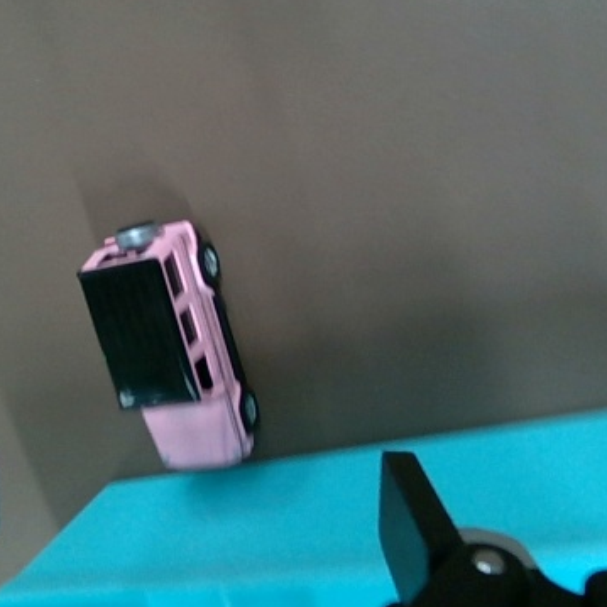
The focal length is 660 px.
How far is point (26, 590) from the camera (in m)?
0.294
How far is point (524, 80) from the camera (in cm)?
27.2
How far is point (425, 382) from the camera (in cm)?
31.5
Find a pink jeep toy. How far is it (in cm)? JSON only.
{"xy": [149, 283], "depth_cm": 28.9}
